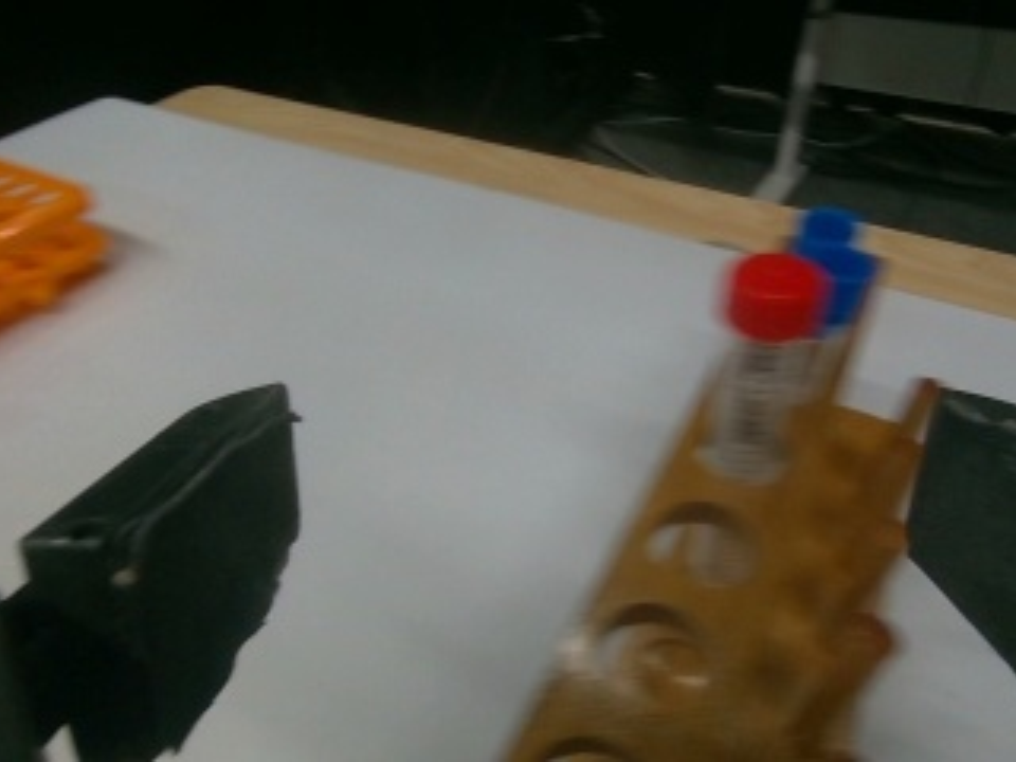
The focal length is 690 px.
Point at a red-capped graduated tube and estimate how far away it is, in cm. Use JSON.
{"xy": [779, 280], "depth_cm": 14.2}
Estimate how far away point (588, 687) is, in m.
0.129
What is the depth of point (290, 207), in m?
0.444
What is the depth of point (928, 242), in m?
0.420
